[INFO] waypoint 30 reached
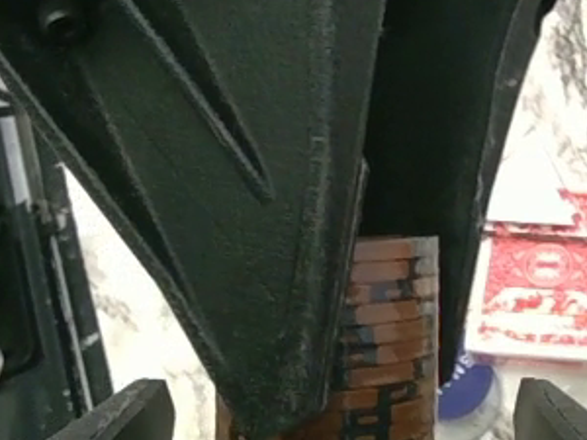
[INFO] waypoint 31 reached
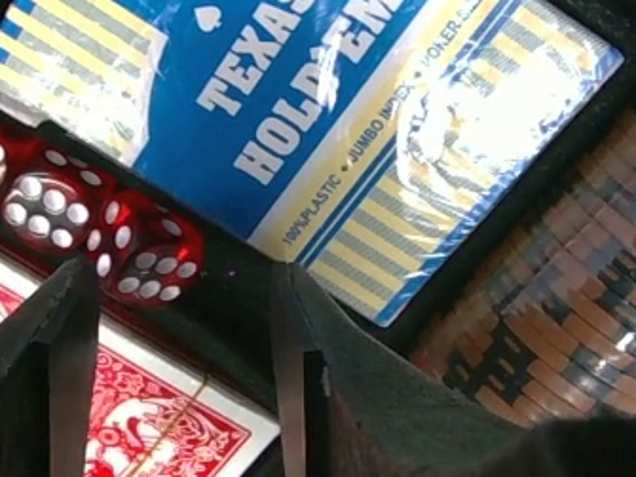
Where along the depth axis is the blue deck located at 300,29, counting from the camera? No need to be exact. It's about 14 cm away.
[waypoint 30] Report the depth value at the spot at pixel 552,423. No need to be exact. It's roughly 12 cm from the lens.
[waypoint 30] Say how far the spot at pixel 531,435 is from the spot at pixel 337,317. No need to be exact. Around 4 cm, point to point.
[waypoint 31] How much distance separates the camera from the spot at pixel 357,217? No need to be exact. It's roughly 15 cm from the lens.
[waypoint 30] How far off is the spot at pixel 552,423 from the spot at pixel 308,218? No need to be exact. Best guess: 5 cm.
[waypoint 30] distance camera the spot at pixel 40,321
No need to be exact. The camera is 50 cm from the spot at pixel 40,321.
